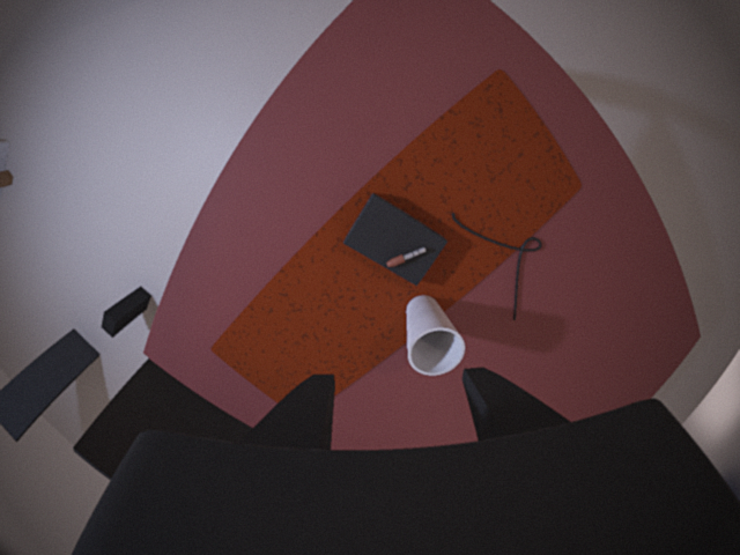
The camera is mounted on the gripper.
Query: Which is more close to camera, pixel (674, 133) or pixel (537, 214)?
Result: Pixel (537, 214)
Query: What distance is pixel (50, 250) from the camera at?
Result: ~1367 millimetres
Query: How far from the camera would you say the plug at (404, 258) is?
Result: ~391 millimetres
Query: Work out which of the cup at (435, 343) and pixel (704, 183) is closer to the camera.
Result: The cup at (435, 343)
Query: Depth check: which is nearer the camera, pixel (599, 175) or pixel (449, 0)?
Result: Pixel (449, 0)
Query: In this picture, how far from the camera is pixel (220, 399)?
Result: ~527 millimetres
